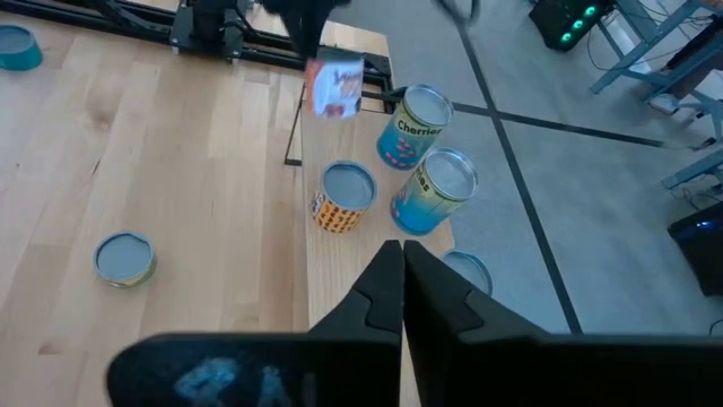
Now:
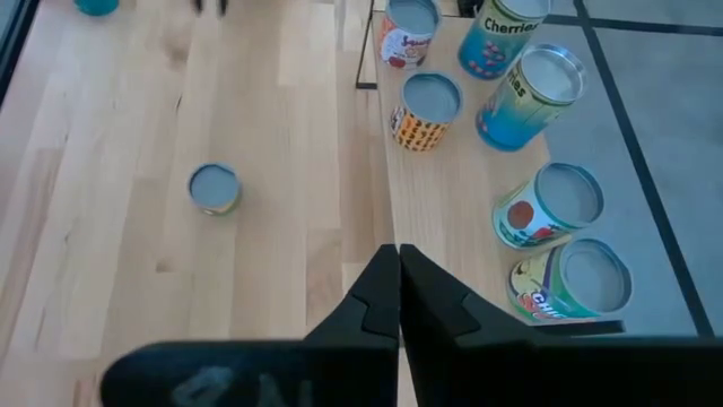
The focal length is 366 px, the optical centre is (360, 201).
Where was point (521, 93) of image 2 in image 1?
[425, 188]
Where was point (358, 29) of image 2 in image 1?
[290, 110]
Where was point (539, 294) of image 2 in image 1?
hidden
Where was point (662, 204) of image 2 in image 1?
[560, 274]
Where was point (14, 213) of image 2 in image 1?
out of view
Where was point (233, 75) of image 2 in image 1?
[160, 143]
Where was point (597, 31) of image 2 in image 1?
[503, 122]
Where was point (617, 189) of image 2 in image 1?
[523, 260]
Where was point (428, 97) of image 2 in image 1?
[346, 186]
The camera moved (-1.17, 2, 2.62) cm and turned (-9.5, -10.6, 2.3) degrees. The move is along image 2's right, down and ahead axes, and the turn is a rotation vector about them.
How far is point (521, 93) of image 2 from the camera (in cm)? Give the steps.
In image 1: (425, 188)
Lens distortion: small
Corrected for the turn = (425, 188) rotated by (9.5, 10.6, -2.3) degrees = (499, 120)
Shift in y = 120 - 93 = 27 px
Pixels from centre = 120 - 201 = -81 px
Depth = (focal length × move down - pixels from centre × move ahead) / shift = (366 × 2 - (-81) × 2.62) / 27 = (732 - (-212.22)) / 27 = 944.22 / 27 = 35.0 cm
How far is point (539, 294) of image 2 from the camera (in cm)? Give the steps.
In image 1: hidden, so can't triangulate
Depth by eye ≈ 31.5 cm
